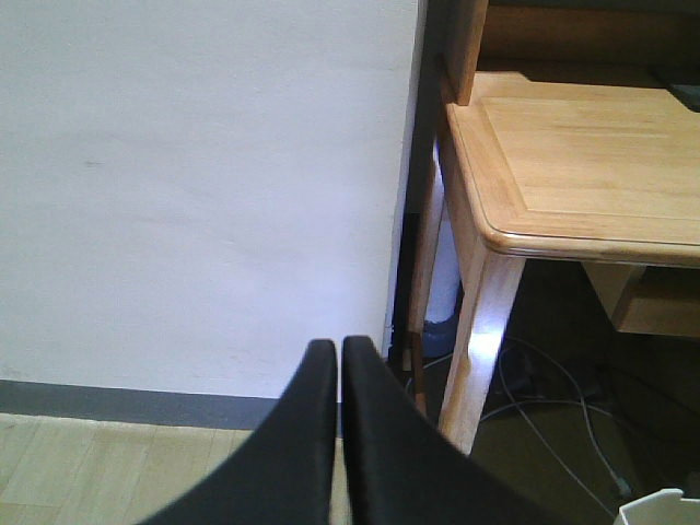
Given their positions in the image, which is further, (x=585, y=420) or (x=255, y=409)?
(x=585, y=420)

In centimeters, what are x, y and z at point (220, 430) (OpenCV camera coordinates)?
(-24.9, 40.6, 116.1)

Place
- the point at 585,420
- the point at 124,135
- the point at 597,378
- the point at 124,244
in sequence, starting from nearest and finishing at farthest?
the point at 124,135 → the point at 124,244 → the point at 585,420 → the point at 597,378

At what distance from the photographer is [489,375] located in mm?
625

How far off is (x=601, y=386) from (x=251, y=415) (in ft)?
2.696

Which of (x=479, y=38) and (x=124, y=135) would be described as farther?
(x=124, y=135)

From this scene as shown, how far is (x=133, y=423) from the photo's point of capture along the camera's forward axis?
1172mm

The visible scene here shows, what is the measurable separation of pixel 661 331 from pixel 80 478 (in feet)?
3.435

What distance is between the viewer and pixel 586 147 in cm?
62.7

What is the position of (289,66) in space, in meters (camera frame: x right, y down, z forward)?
(-0.062, -0.225, 0.703)

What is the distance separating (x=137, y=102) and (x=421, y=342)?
0.810 m

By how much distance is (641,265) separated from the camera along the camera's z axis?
49.1 cm

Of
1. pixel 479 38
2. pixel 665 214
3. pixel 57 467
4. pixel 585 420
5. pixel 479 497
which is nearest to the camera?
pixel 479 497

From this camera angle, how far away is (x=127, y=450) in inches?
44.18

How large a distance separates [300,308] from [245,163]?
11.50 inches

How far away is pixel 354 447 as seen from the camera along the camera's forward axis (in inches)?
3.38

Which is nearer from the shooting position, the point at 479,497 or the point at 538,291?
the point at 479,497

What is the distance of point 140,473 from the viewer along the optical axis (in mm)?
1081

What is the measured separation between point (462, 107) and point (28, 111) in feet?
1.962

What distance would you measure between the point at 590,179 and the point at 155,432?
0.994 meters

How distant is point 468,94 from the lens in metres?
0.721

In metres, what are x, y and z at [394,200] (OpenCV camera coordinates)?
(0.085, -0.059, 0.811)

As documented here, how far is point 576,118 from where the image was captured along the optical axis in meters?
0.693
